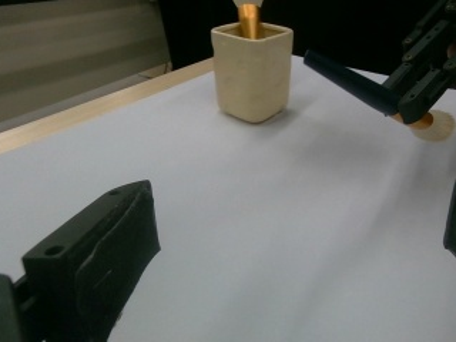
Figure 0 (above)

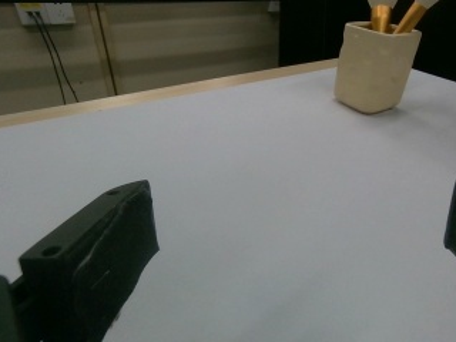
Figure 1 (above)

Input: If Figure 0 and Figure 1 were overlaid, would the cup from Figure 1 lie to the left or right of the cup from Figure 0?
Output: Right.
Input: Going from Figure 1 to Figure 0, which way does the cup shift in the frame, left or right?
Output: Left.
